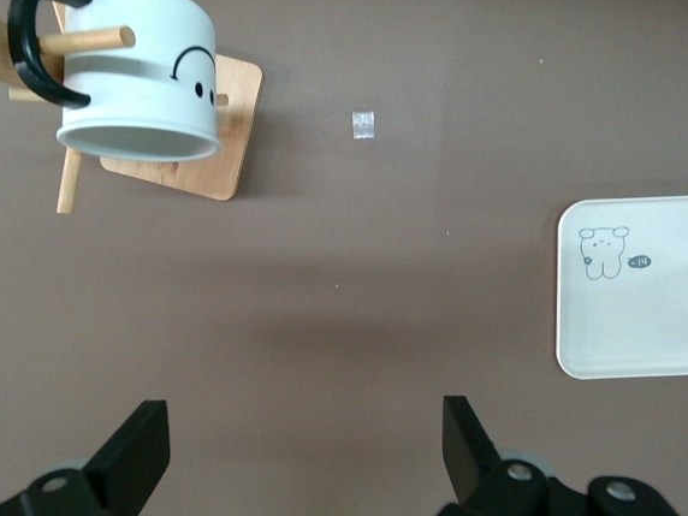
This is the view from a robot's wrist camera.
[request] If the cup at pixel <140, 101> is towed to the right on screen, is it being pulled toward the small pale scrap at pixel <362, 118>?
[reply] yes
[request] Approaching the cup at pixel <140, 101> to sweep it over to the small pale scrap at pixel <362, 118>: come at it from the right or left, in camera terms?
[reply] left
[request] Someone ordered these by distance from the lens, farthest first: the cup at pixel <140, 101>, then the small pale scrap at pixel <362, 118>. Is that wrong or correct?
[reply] wrong
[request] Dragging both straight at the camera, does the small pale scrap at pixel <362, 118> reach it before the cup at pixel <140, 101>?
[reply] no
